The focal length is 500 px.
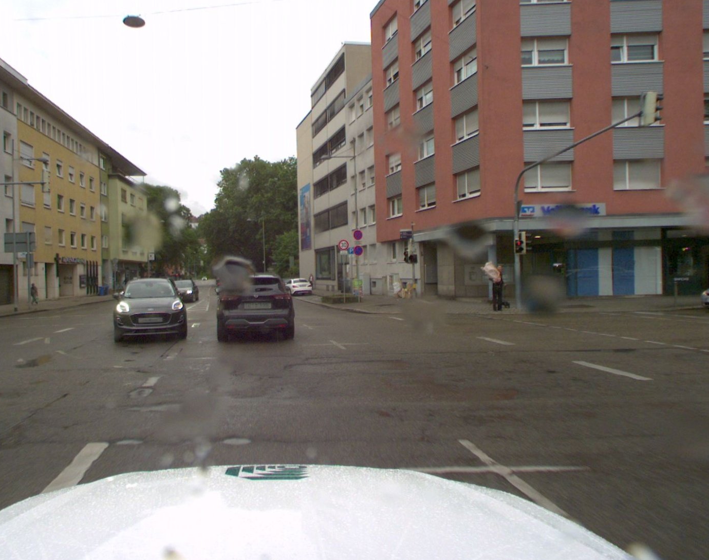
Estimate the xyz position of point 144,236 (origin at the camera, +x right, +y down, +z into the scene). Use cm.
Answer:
(-2794, -564, 6173)

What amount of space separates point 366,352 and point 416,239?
65.3 feet

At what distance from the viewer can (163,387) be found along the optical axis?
21.1 ft

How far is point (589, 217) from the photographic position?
2304 centimetres

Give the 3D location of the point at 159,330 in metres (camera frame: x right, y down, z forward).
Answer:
(-4.68, 1.18, 11.18)

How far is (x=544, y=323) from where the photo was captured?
15271mm

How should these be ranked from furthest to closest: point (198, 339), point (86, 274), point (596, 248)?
point (86, 274)
point (596, 248)
point (198, 339)

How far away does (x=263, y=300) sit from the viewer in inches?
420

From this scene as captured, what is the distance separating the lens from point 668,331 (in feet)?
43.4

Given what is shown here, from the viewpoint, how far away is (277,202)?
74973 mm

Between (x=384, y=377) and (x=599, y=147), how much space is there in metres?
20.8

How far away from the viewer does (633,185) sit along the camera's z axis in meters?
24.8

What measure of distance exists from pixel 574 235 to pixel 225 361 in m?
20.4

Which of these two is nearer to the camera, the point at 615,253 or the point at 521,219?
the point at 521,219

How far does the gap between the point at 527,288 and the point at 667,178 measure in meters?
7.32

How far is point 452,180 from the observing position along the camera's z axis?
85.3 ft

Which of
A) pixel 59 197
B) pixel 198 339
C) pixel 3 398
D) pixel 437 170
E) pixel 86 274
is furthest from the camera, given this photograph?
pixel 86 274

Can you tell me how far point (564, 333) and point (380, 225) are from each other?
22129 millimetres

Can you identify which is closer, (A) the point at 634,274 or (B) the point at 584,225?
(B) the point at 584,225

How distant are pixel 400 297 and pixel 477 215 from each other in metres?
7.78

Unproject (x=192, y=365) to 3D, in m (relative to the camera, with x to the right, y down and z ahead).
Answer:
(-2.79, 1.43, 8.11)

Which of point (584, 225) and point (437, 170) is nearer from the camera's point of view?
point (584, 225)

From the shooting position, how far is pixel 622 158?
81.2 ft
